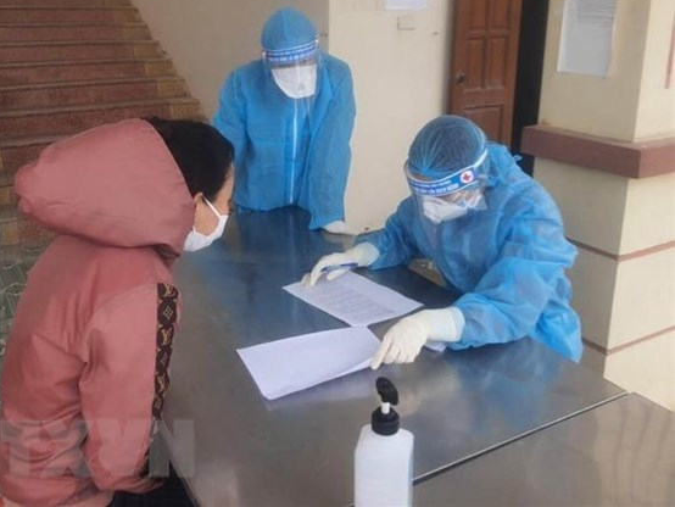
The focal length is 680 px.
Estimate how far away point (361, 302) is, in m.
1.41
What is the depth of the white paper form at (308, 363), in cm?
115.9
